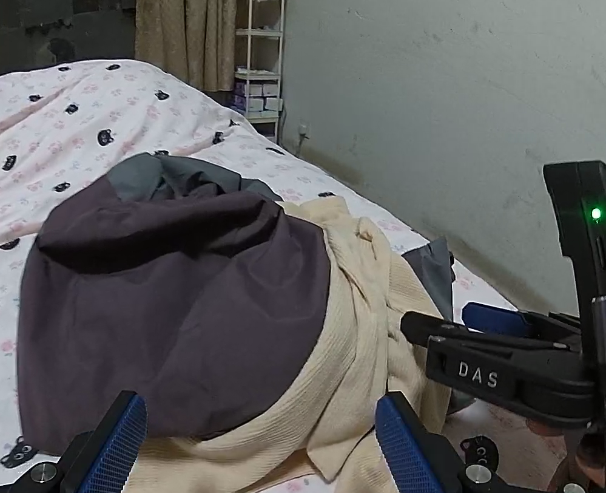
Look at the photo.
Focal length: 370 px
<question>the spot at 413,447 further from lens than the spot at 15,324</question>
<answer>no</answer>
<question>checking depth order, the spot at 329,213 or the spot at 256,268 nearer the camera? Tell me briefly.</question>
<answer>The spot at 256,268, it seems.</answer>
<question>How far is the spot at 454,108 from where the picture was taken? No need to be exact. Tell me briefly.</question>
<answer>Approximately 109 cm.</answer>
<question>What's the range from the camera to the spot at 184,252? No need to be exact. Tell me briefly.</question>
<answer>Looks like 24 cm.</answer>
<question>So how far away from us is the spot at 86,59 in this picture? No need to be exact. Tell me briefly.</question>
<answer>About 150 cm from the camera.</answer>
